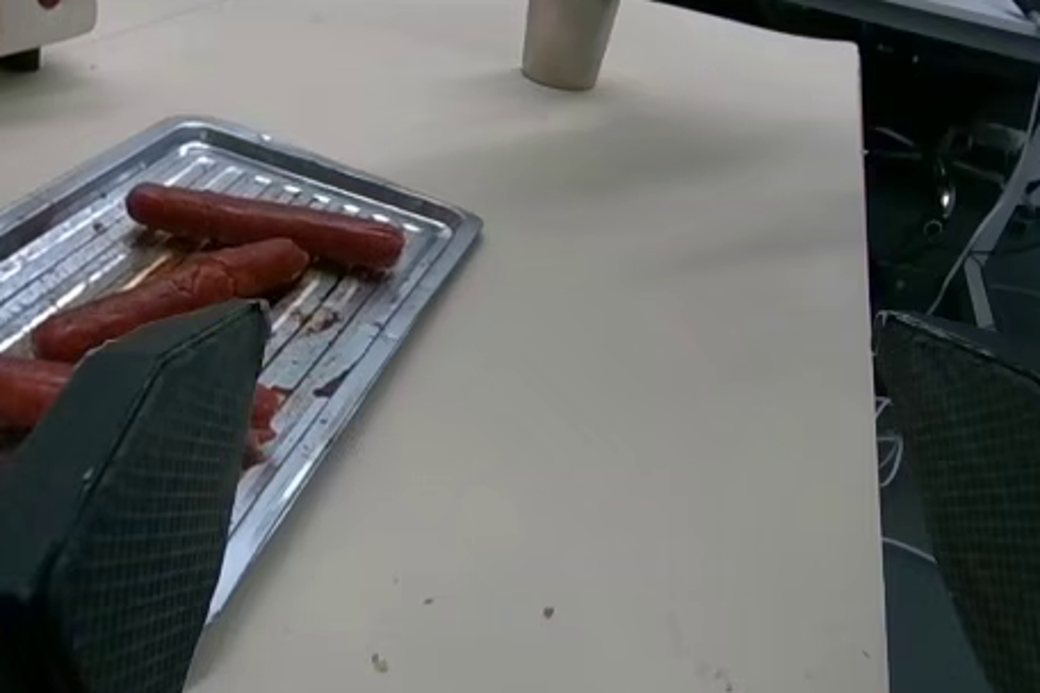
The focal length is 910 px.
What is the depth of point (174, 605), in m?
0.075
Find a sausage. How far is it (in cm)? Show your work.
Position in the image: (204, 215)
Endpoints: (126, 200), (402, 250)
Apparent size = √((402 - 126)² + (250 - 200)²) = 280 px
Actual size ≈ 9.4 cm
Depth = focal length × actual size / apparent size = 910 × 9.4 / 280 = 30.6 cm
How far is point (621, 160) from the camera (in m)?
0.453
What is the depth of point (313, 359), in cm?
26.7
